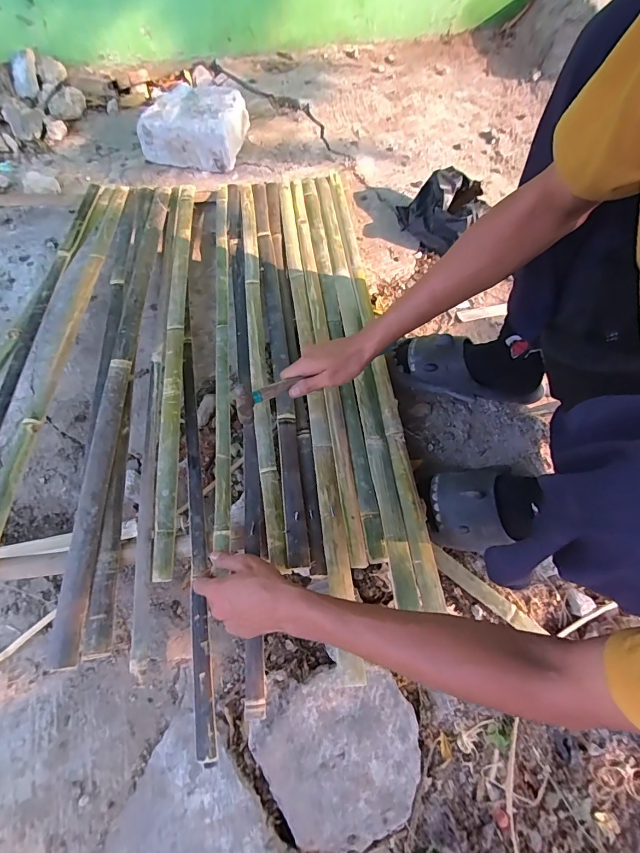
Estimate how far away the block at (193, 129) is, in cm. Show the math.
Opposite edges: (136, 126), (249, 126)
Physical size ≈ 28.4 cm
Apparent size = 249 - 136 = 113 px
Focal length ≈ 400 px
Distance from the camera = focal length × physical size / apparent size = 400 × 28.4 / 113 = 100.5 cm
